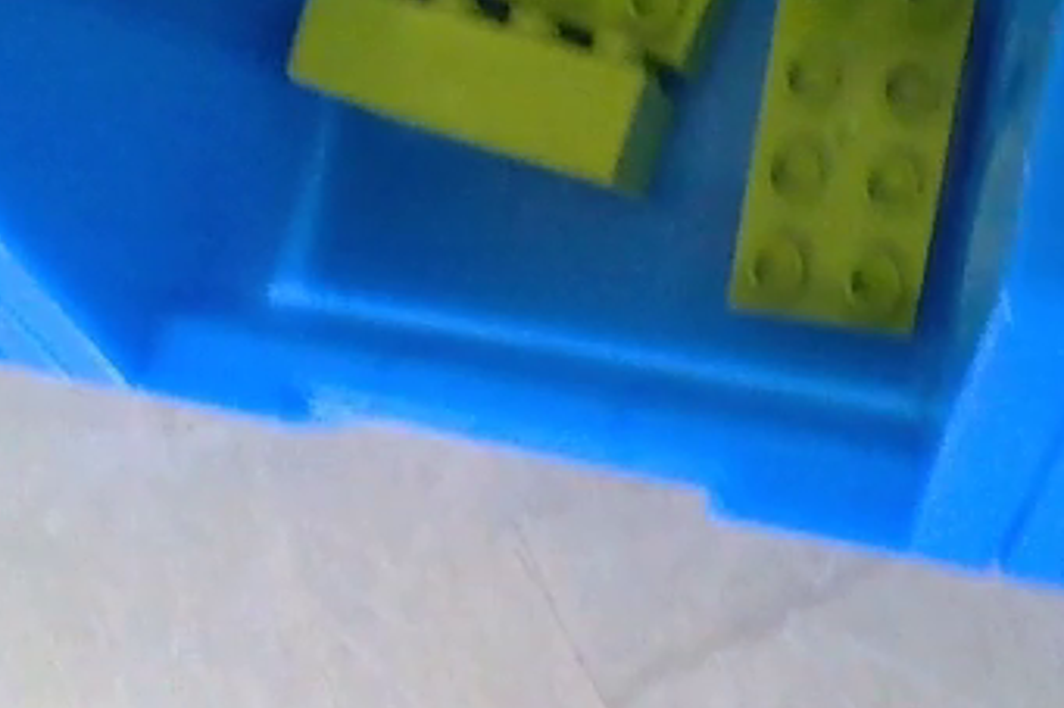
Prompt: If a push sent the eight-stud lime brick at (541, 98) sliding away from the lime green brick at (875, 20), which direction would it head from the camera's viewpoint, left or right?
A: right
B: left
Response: B

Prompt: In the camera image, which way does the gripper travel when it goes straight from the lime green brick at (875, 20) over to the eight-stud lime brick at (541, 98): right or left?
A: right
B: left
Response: B

